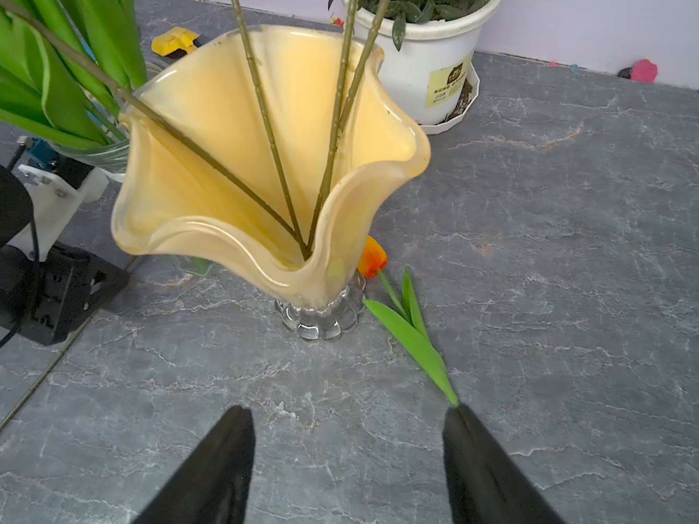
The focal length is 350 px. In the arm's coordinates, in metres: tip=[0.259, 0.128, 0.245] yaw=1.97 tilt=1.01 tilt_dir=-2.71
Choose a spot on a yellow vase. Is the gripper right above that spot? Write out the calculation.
Yellow vase: at (216, 109)
Where the gripper would land: (358, 447)
Error right in the picture ≈ -0.077 m
Error up in the picture ≈ 0.152 m
Picture right, in the arm's axes = (cos(yaw), sin(yaw)) = (cos(1.97), sin(1.97)) = (-0.389, 0.921)
Picture up, in the arm's axes = (-sin(yaw), cos(yaw)) = (-0.921, -0.389)
Move = error right · picture right + error up · picture up = -0.077 · (-0.389, 0.921) + 0.152 · (-0.921, -0.389) = (-0.110, -0.130) m
Target = tip + move = (0.259, 0.128) + (-0.110, -0.130) = (0.149, -0.002) m
Length of the move = √((-0.110)² + (-0.130)²) = 0.170 m
Lined up (within 0.02 m)? 0.170 ≥ 0.02, so no
